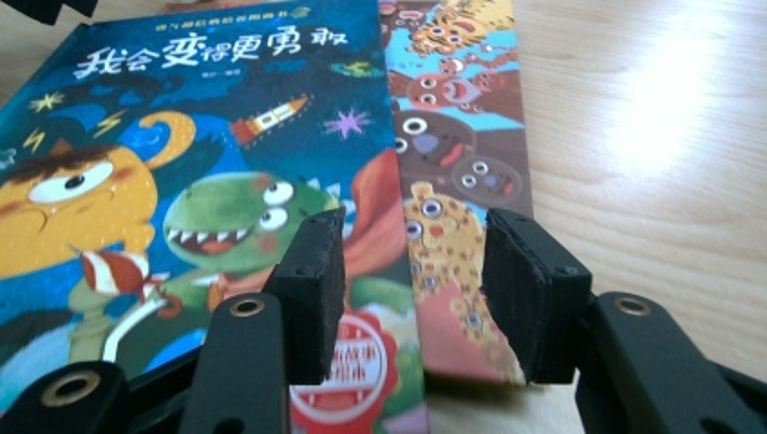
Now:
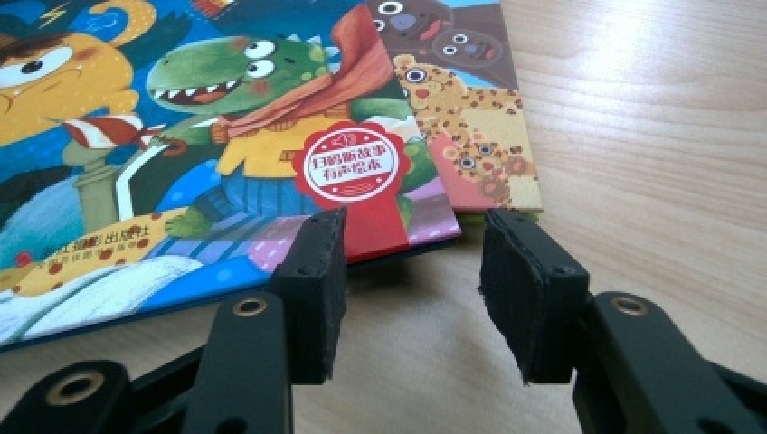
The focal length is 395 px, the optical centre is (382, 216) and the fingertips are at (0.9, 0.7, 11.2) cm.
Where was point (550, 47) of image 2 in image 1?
[576, 170]
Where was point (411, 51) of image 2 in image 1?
[430, 178]
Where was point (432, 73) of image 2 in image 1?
[448, 207]
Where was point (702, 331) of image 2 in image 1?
out of view
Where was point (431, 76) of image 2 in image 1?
[447, 211]
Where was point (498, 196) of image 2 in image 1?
[501, 365]
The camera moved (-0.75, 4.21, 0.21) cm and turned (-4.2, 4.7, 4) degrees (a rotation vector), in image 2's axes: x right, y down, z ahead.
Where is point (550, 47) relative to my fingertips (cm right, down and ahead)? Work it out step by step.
Match in image 1: (576, 170)
Lens distortion: small
Without the rotation = (576, 170) rotated by (4.2, -4.7, -4) degrees = (535, 130)
Shift in y = 130 − 47 = 83 px
Pixels from centre = 130 − 216 = -86 px
Depth = (focal length × move down − pixels from centre × move ahead) / shift = (395 × 4.21 − (-86) × 0.21) / 83 = (1662.95 − (-18.06)) / 83 = 1681.01 / 83 = 20.3 cm
Right of the camera = (x − centre x) × depth / focal length = (550 − 382) × 20.3 / 395 = 8.6 cm
Down from the camera = (y − centre y) × depth / focal length = (47 − 216) × 20.3 / 395 = -8.7 cm
From the fingertips = (right, down, depth) − fingertips = (8.6, -8.7, 20.3) − (0.9, 0.7, 11.2) = (7.7, -9.4, 9.1) cm
Between the fingers? no
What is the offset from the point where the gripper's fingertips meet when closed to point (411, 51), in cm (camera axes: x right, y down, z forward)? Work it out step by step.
Match in image 1: (430, 178)
Lens distortion: small
Without the rotation = (430, 178) rotated by (4.2, -4.7, -4) degrees = (394, 147)
Shift in y = 147 − 51 = 96 px
Pixels from centre = 147 − 216 = -69 px
Depth = (focal length × move down − pixels from centre × move ahead) / shift = (395 × 4.21 − (-69) × 0.21) / 96 = (1662.95 − (-14.49)) / 96 = 1677.44 / 96 = 17.5 cm
Right of the camera = (x − centre x) × depth / focal length = (411 − 382) × 17.5 / 395 = 1.3 cm
Down from the camera = (y − centre y) × depth / focal length = (51 − 216) × 17.5 / 395 = -7.3 cm
From the fingertips = (right, down, depth) − fingertips = (1.3, -7.3, 17.5) − (0.9, 0.7, 11.2) = (0.4, -8.0, 6.3) cm
Between the fingers? no
